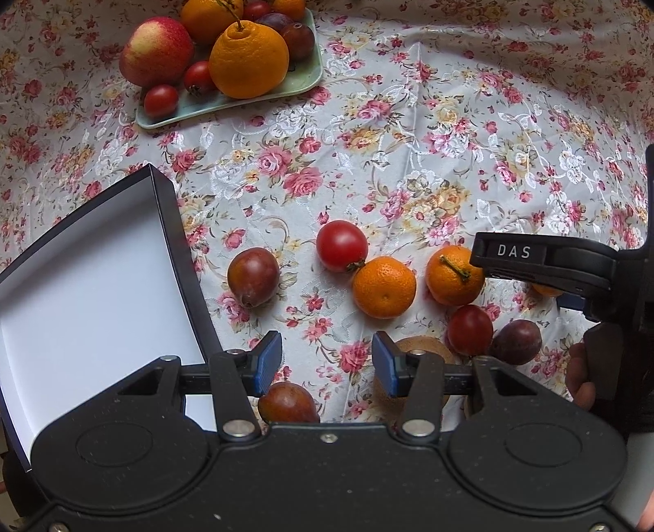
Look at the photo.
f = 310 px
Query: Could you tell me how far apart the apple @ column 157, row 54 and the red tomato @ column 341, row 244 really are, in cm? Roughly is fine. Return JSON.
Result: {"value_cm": 23}
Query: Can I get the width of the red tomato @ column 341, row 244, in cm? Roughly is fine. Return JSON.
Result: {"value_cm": 3}
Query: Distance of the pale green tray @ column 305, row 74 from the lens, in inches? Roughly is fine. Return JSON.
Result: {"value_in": 9}
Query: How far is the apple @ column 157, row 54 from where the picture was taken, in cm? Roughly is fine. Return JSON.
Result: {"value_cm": 18}
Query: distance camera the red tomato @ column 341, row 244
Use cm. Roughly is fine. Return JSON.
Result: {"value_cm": 19}
